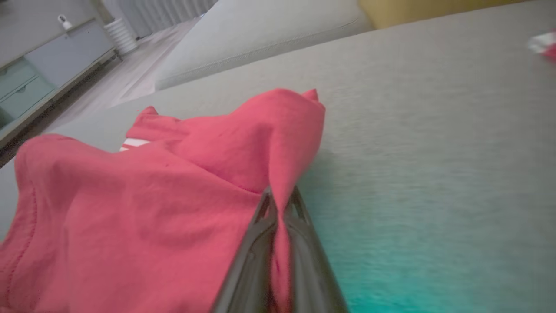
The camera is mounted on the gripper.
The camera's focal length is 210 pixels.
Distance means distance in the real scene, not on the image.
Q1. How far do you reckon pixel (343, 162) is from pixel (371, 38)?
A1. 20.2 centimetres

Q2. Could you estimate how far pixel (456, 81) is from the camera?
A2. 15.4 centimetres

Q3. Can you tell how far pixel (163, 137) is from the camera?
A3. 17.3 centimetres

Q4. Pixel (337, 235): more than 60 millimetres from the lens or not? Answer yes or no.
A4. yes

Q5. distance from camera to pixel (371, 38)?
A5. 24.6 centimetres

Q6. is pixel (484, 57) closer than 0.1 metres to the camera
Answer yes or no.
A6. no

